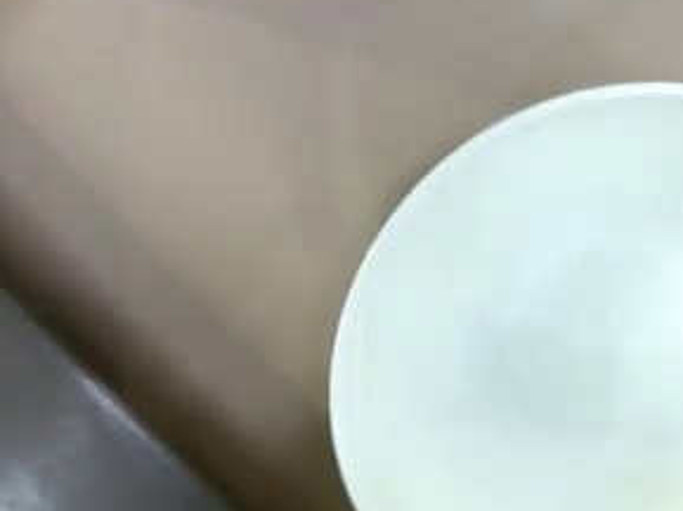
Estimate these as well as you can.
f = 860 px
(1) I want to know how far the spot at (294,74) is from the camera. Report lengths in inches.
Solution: Depth: 7.0 inches.
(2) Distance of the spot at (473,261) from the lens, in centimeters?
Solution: Close to 17.7 centimeters.
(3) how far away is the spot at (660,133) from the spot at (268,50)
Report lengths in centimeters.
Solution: It comes to 8.5 centimeters.
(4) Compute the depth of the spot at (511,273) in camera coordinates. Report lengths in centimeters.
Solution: That's 17.8 centimeters.
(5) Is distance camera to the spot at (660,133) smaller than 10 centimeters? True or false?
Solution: False.
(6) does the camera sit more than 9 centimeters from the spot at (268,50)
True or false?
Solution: True.
